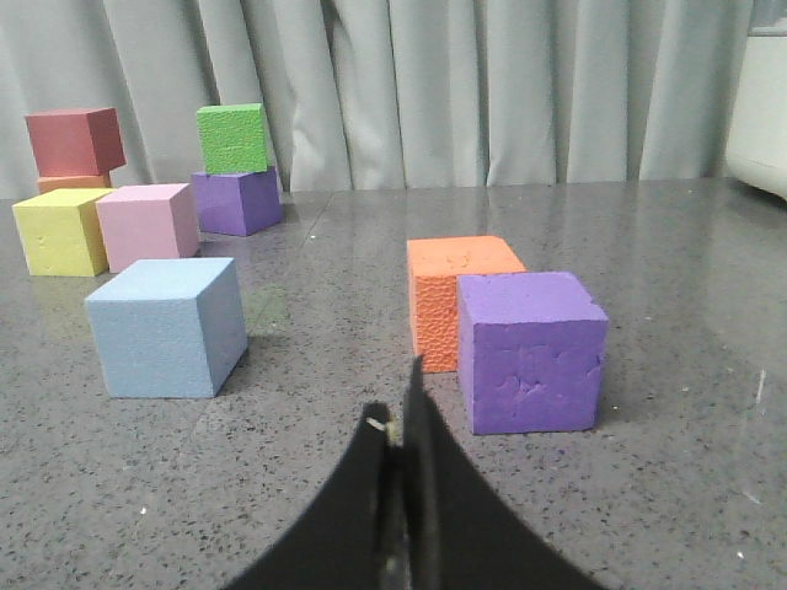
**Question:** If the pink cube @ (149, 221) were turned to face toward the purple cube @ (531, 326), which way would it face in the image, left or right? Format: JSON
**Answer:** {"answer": "right"}

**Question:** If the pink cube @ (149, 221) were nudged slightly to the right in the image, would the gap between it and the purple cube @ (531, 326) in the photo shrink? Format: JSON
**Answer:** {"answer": "yes"}

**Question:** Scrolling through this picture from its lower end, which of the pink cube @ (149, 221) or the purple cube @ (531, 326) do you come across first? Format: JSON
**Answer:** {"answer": "the purple cube"}

